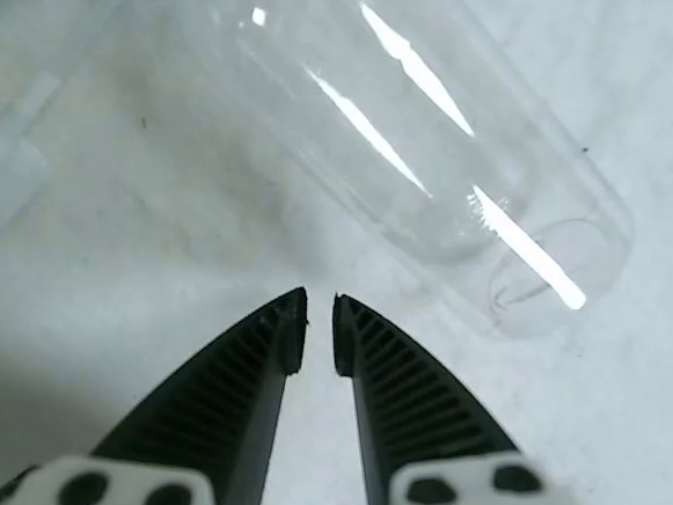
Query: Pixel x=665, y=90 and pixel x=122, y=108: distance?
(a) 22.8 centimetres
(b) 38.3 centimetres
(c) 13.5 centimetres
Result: c
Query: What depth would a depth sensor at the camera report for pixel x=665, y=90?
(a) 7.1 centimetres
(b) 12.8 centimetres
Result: b
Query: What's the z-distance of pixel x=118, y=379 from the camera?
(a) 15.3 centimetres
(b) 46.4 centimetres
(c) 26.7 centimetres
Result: a
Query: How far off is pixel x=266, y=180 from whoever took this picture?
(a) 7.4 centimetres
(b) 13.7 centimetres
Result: b
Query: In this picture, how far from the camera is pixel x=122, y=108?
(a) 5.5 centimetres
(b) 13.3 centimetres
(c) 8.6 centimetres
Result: b
